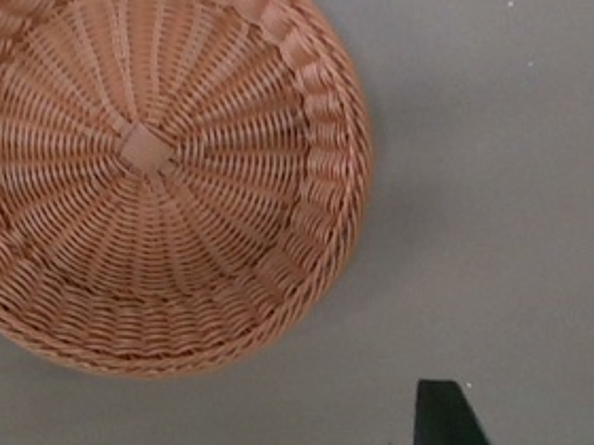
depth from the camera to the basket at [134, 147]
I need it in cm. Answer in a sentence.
Measured from the camera, the basket at [134, 147] is 54.3 centimeters away.
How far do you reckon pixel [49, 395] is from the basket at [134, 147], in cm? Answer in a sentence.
The segment joining pixel [49, 395] and the basket at [134, 147] has a length of 20.4 centimeters.
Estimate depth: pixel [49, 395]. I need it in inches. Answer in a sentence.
The estimated depth of pixel [49, 395] from the camera is 24.1 inches.
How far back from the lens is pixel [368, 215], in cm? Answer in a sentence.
The z-distance from the camera to pixel [368, 215] is 58.0 centimeters.
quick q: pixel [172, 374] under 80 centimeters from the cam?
yep
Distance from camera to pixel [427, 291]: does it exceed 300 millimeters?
yep
